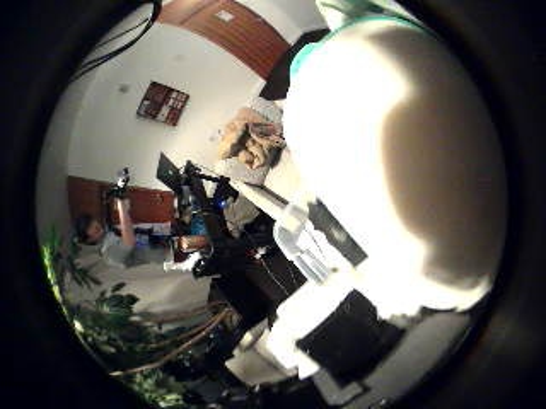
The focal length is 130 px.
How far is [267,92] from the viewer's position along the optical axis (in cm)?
192.8

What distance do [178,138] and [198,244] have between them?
1.913 metres

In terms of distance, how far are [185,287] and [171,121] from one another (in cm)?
252.0

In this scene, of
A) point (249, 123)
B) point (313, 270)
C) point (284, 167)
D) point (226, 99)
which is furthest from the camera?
point (226, 99)

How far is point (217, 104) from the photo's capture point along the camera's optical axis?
5.728 ft

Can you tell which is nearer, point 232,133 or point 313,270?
point 313,270

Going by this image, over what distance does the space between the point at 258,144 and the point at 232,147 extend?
0.177 metres

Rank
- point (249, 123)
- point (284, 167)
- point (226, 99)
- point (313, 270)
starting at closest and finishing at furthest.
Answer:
1. point (313, 270)
2. point (249, 123)
3. point (284, 167)
4. point (226, 99)

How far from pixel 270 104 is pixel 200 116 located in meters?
1.569

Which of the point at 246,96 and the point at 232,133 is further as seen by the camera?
the point at 246,96

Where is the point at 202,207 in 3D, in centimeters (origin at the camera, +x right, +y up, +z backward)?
(-45.2, -3.7, -79.2)

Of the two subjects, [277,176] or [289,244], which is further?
[277,176]

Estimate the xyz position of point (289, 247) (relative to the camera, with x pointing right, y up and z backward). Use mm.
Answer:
(42, -106, -281)

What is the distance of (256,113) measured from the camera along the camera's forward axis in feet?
2.559

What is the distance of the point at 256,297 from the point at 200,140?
8.040ft

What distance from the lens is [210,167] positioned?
224.6 centimetres

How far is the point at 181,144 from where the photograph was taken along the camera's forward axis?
1.703m

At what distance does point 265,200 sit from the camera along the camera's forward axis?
796 mm

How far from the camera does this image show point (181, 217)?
3.166 ft

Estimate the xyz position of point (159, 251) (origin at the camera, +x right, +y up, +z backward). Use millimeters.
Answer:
(-838, -378, -739)

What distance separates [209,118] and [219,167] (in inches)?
63.63

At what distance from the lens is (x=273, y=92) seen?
1.816 meters

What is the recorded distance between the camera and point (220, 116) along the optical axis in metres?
1.896
